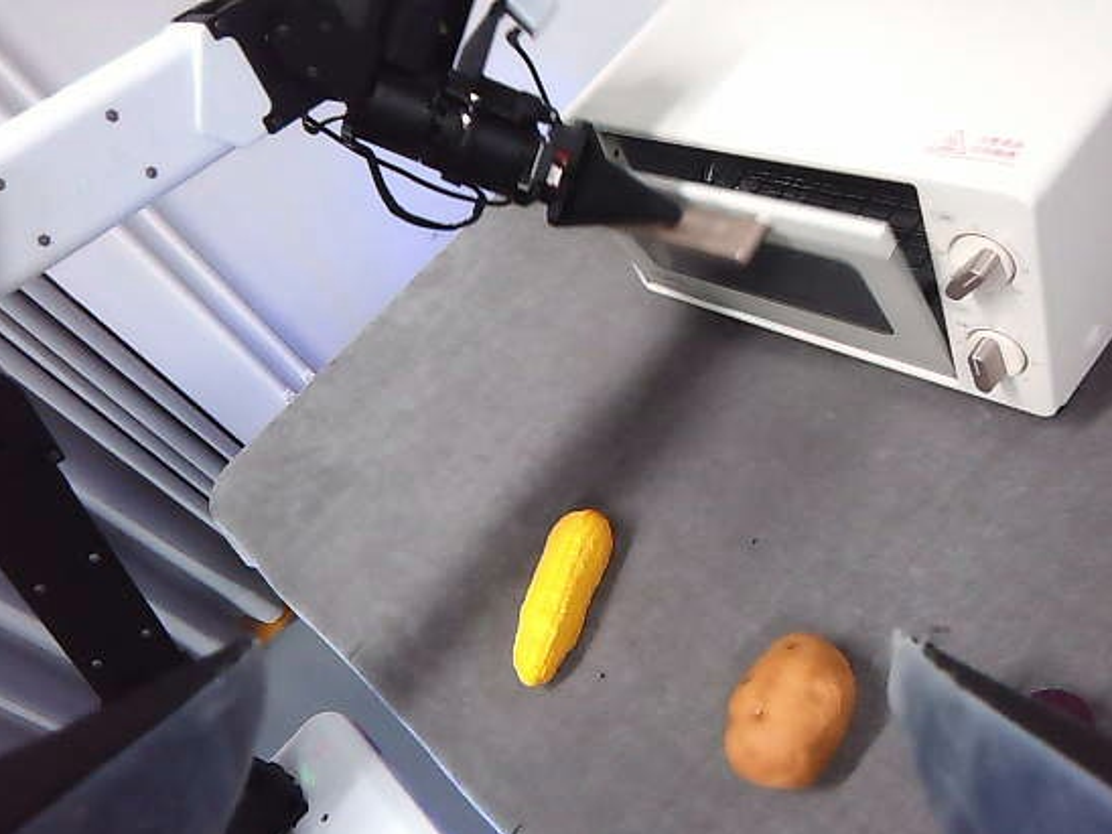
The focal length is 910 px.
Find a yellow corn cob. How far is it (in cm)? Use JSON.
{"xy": [563, 595], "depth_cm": 63.1}
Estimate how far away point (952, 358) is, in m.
0.58
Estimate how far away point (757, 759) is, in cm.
49.7
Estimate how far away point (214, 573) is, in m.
1.71
